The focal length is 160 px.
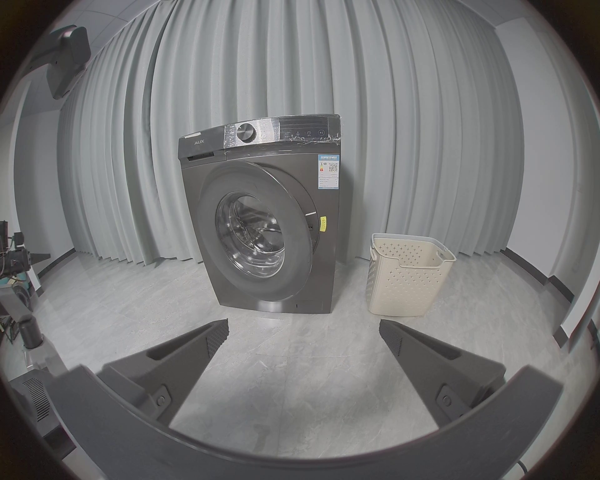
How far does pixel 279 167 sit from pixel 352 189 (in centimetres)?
61.2

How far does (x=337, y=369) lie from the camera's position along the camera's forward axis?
51.1 cm

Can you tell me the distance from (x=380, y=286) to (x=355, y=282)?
0.335m

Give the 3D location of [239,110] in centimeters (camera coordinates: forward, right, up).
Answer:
(82.9, -38.7, 82.4)

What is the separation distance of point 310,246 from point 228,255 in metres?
0.374

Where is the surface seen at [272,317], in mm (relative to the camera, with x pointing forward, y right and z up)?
(761, -142, -392)

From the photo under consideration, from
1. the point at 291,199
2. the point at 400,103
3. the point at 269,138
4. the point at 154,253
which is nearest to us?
the point at 291,199

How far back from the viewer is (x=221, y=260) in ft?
2.013

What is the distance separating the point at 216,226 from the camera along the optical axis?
1.856ft

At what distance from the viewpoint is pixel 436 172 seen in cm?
86.7

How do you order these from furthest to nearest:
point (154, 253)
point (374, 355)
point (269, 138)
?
point (154, 253) → point (374, 355) → point (269, 138)

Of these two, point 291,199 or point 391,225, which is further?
point 391,225

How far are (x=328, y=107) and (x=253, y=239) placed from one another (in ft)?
2.853

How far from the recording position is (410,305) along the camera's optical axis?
2.166ft

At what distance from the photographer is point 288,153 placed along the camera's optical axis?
47.4 centimetres

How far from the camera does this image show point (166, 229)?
44.68 inches

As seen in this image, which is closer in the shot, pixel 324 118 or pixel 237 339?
pixel 324 118

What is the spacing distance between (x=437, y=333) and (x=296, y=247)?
2.674 feet

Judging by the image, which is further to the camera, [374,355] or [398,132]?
[398,132]

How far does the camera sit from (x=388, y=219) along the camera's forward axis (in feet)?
3.503

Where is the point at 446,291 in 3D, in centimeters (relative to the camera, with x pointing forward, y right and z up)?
(80.3, 94.7, -33.8)

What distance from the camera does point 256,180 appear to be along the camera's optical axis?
38.5 cm

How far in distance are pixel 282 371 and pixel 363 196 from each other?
1.072 m
